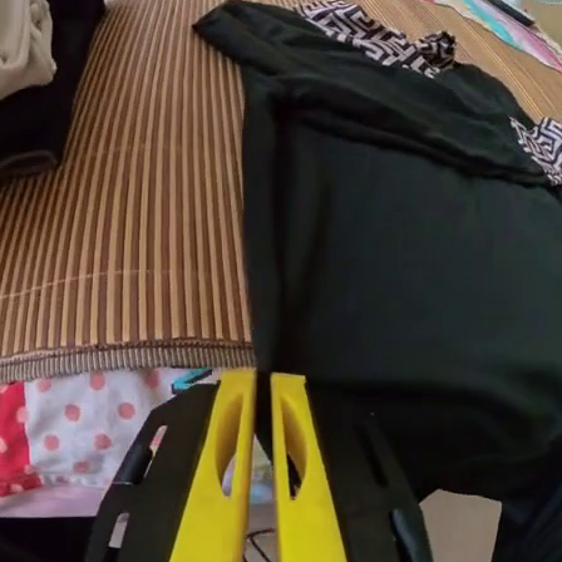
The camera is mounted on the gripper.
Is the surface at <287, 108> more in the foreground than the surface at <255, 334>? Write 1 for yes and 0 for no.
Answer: 0
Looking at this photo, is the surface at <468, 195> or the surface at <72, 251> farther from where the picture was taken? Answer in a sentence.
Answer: The surface at <468, 195>, it's more distant.
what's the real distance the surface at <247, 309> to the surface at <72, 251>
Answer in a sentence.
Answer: That's roughly 123 millimetres.
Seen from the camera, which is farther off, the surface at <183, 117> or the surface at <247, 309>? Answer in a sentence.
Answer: My answer is the surface at <183, 117>.
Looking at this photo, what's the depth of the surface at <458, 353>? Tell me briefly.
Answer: Estimated at 256 millimetres.
